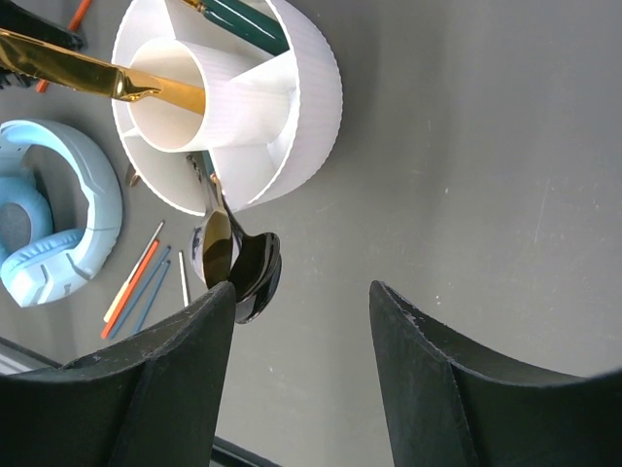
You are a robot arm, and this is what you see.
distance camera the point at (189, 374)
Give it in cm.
8.9
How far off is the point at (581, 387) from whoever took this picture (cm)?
4.0
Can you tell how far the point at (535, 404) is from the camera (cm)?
4.5
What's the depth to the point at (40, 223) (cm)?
47.8
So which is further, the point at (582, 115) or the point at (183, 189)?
point at (183, 189)
